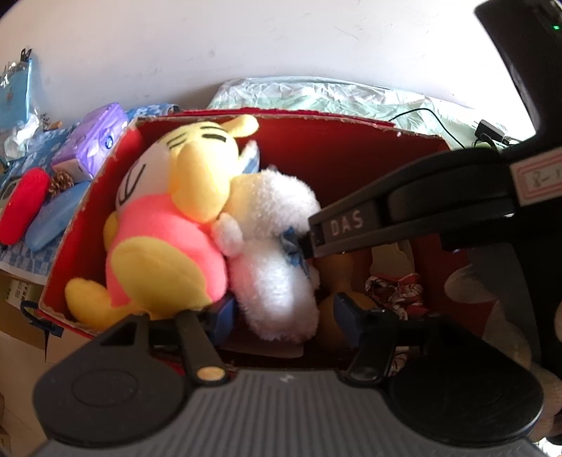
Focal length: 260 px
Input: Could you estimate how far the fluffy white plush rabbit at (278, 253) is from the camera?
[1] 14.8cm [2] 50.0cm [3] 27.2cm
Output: 1
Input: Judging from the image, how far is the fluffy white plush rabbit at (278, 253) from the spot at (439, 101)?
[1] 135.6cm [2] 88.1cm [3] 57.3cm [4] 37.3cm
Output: 3
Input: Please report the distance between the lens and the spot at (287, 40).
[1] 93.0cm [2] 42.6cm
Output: 2
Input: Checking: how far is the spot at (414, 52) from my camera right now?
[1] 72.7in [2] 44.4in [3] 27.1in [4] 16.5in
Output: 4
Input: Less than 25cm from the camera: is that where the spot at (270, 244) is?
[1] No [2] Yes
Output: 2
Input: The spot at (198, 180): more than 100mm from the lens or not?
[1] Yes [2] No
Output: 1
